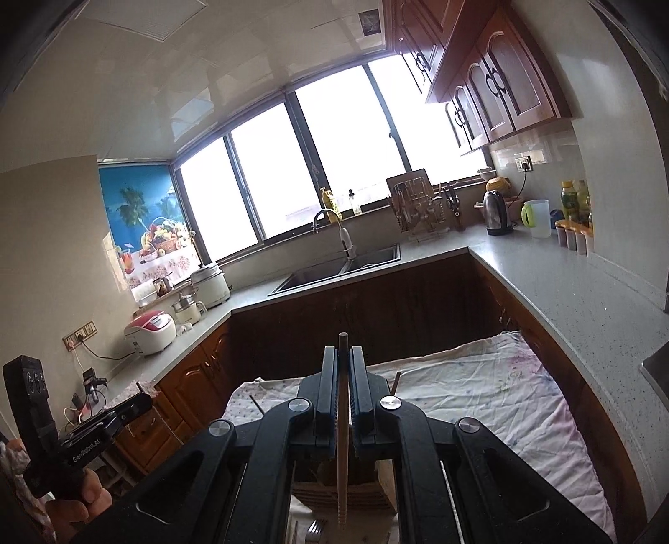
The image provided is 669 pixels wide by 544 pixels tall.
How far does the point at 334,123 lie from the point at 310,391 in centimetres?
207.5

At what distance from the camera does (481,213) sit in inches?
57.04

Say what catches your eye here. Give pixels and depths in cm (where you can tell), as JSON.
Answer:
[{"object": "wooden chopstick", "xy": [343, 418]}, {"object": "wooden utensil block", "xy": [369, 496], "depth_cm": 24.2}]

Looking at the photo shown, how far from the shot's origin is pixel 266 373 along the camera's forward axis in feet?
5.387

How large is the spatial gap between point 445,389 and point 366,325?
914 mm

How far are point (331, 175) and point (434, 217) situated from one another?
85.7cm

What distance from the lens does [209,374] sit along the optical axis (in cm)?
121.8

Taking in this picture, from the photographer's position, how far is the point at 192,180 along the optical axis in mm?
2061

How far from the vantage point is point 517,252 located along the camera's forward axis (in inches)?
32.63

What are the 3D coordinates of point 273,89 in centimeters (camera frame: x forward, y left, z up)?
(160.0, 54.6, 161.9)

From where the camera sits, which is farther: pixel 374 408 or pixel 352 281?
pixel 352 281

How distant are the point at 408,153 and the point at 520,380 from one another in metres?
1.750

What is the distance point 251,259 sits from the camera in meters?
2.051

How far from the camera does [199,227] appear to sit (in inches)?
87.10

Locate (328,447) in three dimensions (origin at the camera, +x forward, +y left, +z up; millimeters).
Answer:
(66, 3, -48)

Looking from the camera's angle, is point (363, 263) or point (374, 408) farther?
point (363, 263)

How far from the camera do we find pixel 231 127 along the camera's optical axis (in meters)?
1.794

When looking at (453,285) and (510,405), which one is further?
(453,285)
